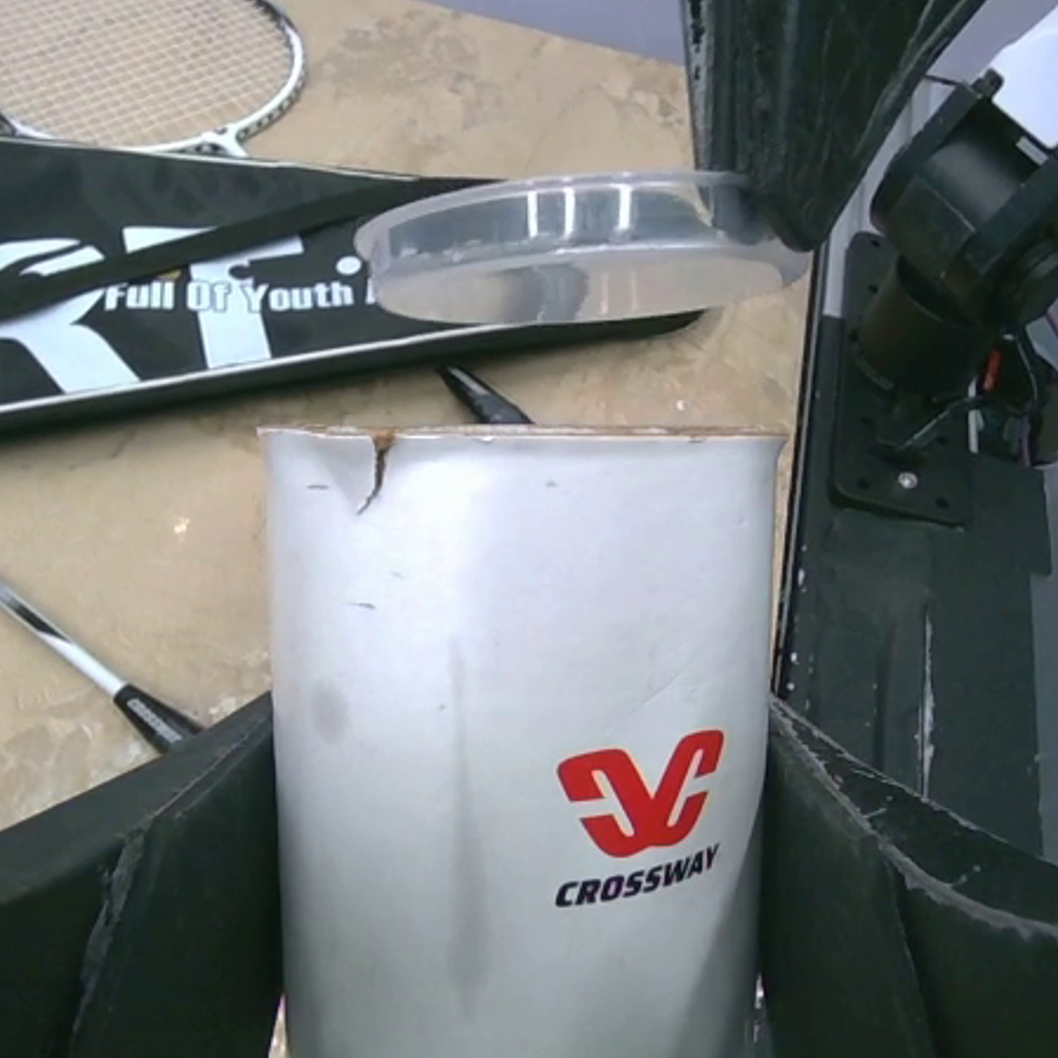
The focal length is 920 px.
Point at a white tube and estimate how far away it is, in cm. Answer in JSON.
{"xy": [521, 616], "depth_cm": 8.7}
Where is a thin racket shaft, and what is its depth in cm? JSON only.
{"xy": [166, 724], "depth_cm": 34.0}
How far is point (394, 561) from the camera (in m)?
0.088
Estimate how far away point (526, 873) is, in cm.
9.0
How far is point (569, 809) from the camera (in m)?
0.090
